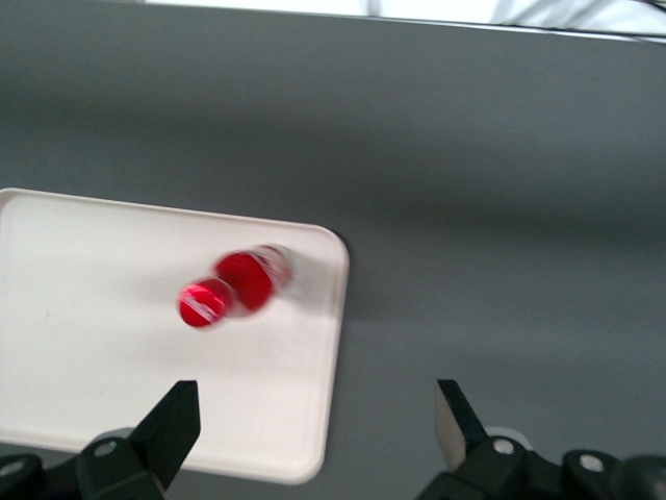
Give me the range from the camera to the point at 350,255. -> 39.8 cm.
Give a pixel on the tray, and its distance along the optical axis in cm. -> 94,344, 41.0 cm
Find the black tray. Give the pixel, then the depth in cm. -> No black tray in view.
